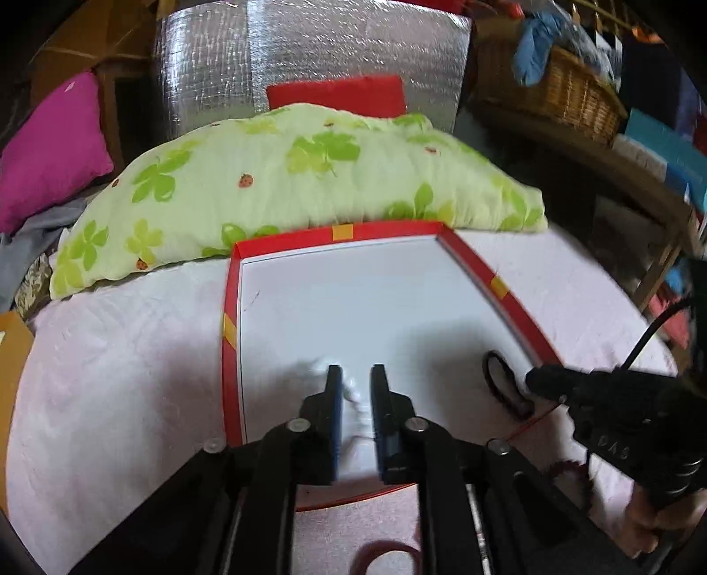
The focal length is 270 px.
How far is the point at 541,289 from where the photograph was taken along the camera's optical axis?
0.313 meters

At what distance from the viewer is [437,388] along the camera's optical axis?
0.199 m

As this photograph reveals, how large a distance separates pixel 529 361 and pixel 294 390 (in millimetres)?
216

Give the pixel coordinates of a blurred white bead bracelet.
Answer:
(354,398)

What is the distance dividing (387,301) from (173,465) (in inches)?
9.31

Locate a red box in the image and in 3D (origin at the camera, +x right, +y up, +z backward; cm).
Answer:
(230, 354), at (-9.4, -3.9, -19.0)

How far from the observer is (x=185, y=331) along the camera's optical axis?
225 millimetres

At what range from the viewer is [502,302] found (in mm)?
258

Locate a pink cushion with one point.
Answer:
(49, 146)

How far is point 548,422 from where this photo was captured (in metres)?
0.175

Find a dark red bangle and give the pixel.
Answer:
(389, 553)

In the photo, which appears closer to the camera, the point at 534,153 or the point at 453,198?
the point at 453,198

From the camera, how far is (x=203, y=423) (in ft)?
0.547

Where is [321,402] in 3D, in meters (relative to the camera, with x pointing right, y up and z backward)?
(-0.012, -0.036, -0.095)

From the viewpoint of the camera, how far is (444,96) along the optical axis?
67.8cm

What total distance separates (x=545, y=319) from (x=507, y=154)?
955 millimetres

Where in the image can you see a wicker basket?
(570, 89)

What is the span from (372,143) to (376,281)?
0.690 feet

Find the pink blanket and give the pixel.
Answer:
(111, 398)

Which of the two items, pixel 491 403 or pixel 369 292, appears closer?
pixel 491 403

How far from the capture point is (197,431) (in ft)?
0.529

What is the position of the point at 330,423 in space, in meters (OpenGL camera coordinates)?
(-0.007, -0.039, -0.081)

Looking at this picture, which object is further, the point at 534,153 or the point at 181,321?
the point at 534,153
